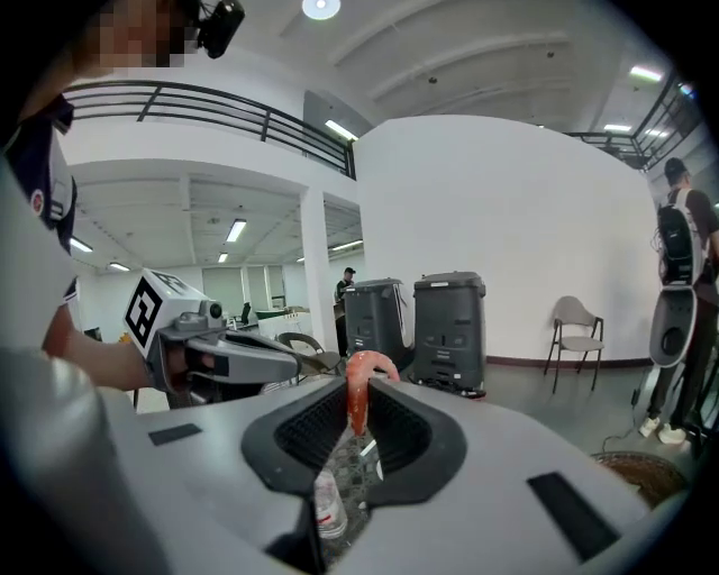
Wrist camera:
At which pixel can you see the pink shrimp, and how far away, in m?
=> (357, 393), 0.10 meters
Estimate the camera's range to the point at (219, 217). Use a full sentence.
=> In this image, the depth of the point at (219, 217) is roughly 2.24 meters.
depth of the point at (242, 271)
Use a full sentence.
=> The point at (242, 271) has a depth from the camera of 4.87 meters.
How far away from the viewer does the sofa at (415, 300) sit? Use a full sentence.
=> There isn't a sofa in this view.
